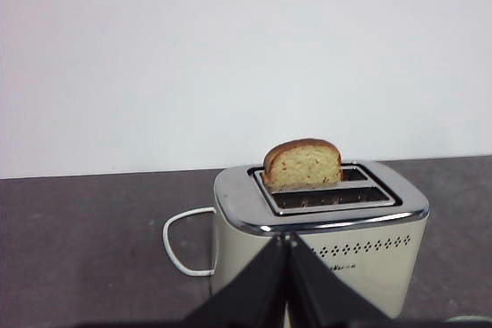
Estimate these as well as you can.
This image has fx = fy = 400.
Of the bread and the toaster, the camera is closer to the toaster.
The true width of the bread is 2.3 in.
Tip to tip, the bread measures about 3.8 in.
